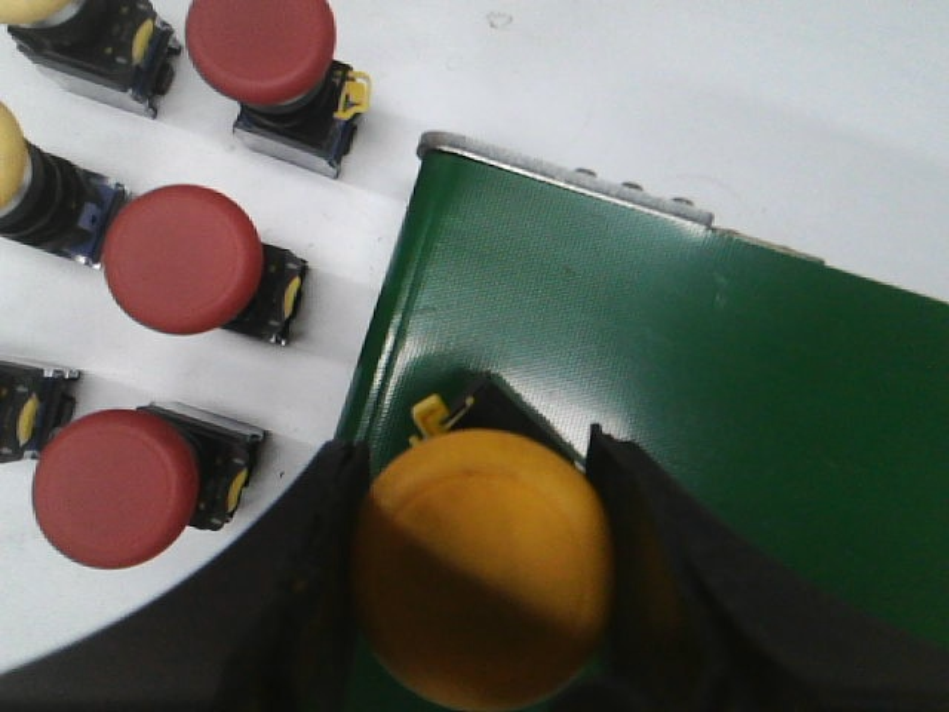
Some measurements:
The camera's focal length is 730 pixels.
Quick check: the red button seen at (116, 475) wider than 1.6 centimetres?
Yes

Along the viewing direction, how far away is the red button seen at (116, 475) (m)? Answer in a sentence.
The depth of the red button seen at (116, 475) is 0.178 metres.

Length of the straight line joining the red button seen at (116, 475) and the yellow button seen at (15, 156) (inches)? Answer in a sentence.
The direct distance between the red button seen at (116, 475) and the yellow button seen at (15, 156) works out to 3.3 inches.

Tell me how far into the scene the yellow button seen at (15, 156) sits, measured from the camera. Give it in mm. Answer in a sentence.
The yellow button seen at (15, 156) lies at roughly 184 millimetres from the camera.

